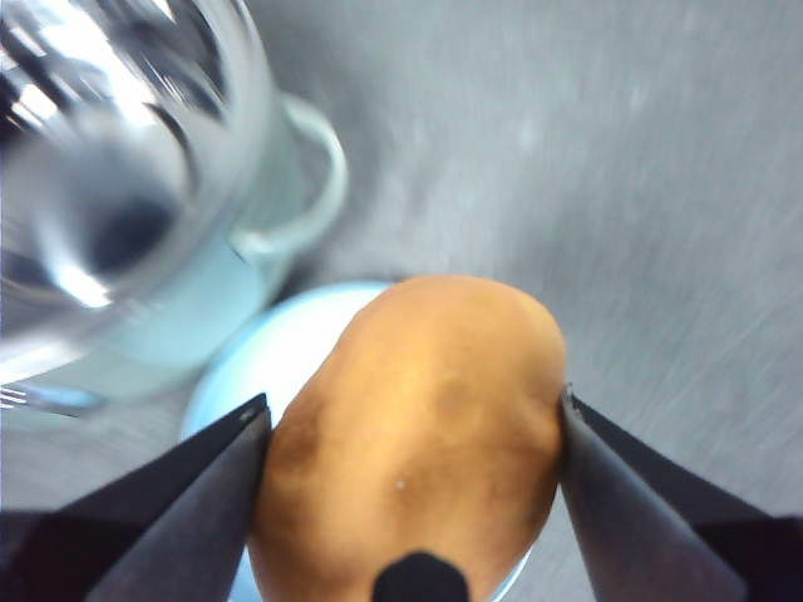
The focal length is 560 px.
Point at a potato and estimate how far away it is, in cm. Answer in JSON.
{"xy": [417, 444], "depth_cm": 9.7}
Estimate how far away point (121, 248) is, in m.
0.296
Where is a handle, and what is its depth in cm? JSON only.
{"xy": [285, 238], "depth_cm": 22.6}
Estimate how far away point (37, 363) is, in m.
0.203
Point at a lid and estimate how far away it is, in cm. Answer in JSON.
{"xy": [134, 100], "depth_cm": 31.3}
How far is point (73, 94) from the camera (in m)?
0.311
